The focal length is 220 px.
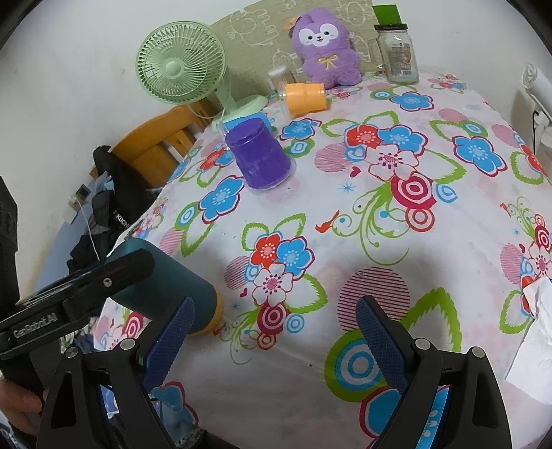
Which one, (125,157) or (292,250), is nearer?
(292,250)

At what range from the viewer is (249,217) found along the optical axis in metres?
0.273

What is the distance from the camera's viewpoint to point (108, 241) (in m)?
0.778

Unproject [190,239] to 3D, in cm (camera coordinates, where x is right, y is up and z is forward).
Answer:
(-12.2, -2.0, 29.8)

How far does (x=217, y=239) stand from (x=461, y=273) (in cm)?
26.7

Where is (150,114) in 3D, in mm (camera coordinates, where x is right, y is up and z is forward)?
(-483, 434, 680)

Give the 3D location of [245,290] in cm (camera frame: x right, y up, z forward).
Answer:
(-3.0, -6.5, 20.9)

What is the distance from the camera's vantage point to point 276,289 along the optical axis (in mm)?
196

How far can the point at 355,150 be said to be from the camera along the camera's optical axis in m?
0.266

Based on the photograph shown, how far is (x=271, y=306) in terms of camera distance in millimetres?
187

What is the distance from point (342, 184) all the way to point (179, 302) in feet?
0.680

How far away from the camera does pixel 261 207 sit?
275 mm

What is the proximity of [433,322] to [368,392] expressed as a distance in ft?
0.227

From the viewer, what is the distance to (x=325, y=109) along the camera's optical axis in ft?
1.238

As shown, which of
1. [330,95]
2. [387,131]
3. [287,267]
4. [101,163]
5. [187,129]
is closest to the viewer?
[287,267]

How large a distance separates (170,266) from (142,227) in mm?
305

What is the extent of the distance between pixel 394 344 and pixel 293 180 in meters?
0.238

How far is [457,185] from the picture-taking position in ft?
0.570

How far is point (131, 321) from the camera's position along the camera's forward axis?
249mm

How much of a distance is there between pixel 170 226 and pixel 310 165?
0.247 meters

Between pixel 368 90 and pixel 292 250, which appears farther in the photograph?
pixel 368 90

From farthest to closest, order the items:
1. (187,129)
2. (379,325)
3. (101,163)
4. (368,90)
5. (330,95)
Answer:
(101,163) > (187,129) > (330,95) > (368,90) > (379,325)

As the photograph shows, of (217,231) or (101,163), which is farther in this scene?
(101,163)
